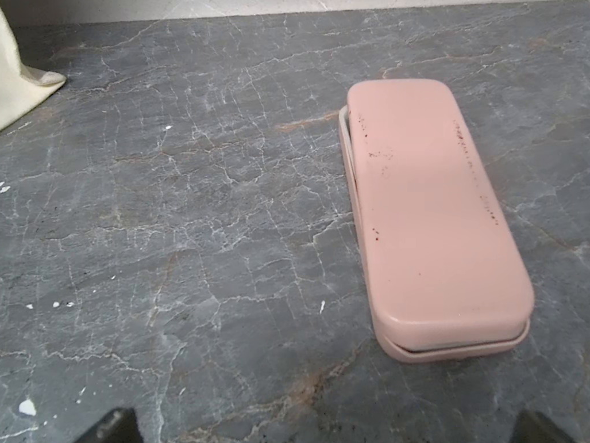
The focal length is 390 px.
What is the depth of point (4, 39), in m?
0.280
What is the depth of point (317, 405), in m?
0.164
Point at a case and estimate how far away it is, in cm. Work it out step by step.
Location: (432, 207)
Edges: (356, 230), (498, 204)
Size in pixels = √((498 - 356)² + (230 - 204)²) = 144 px
True size ≈ 7.2 cm
Depth = focal length × true size / size in pixels = 390 × 7.2 / 144 = 19.5 cm
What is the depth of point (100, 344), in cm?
18.3
